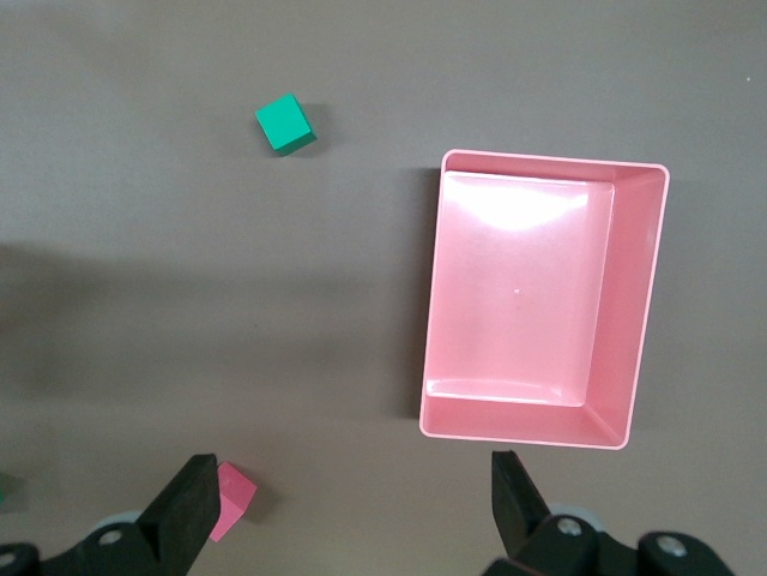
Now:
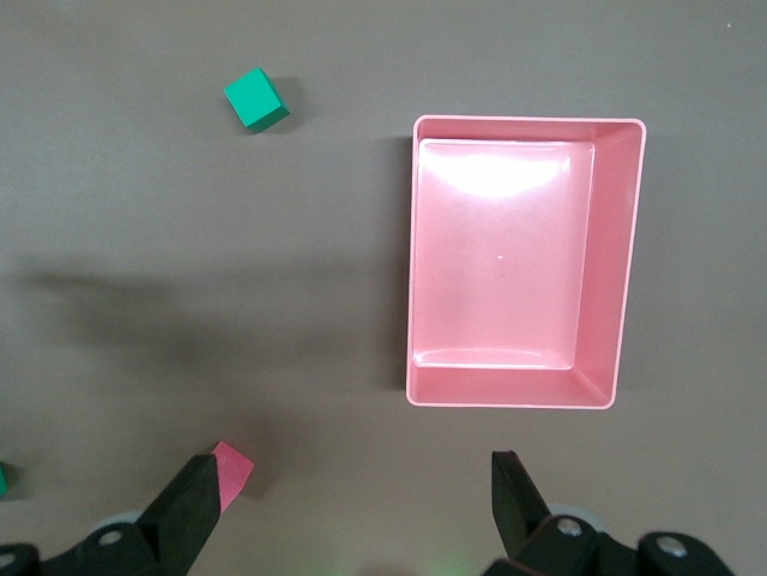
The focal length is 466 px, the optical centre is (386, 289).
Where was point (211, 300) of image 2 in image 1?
[225, 318]
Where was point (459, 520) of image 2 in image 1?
[462, 555]
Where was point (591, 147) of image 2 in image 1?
[611, 188]
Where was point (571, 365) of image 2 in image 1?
[582, 402]
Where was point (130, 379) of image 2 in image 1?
[137, 393]
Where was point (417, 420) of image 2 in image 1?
[428, 451]
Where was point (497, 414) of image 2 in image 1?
[506, 448]
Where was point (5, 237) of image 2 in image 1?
[24, 243]
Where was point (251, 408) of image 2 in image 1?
[257, 429]
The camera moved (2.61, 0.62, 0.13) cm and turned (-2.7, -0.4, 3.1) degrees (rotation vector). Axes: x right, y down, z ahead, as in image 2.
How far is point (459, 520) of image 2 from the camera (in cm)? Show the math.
Same point in image 1: (462, 555)
Lens distortion: small
With the camera's turn undone = (462, 555) rotated by (2.7, 0.4, -3.1) degrees = (477, 523)
Shift in x = 477 - 459 = 18 px
Pixels from centre = 477 - 386 = 91 px
Depth = (focal length * move right - pixels from centre * move ahead) / shift = (466 * 2.61 - 91 * 0.13) / 18 = (1216.26 - 11.83) / 18 = 1204.43 / 18 = 66.9 cm
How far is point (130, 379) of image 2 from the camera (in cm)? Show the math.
Same point in image 1: (137, 393)
Lens distortion: small
With the camera's turn undone = (137, 393) rotated by (2.7, 0.4, -3.1) degrees = (149, 383)
Shift in x = 149 - 130 = 19 px
Pixels from centre = 149 - 386 = -237 px
Depth = (focal length * move right - pixels from centre * move ahead) / shift = (466 * 2.61 - (-237) * 0.13) / 19 = (1216.26 - (-30.81)) / 19 = 1247.07 / 19 = 65.6 cm
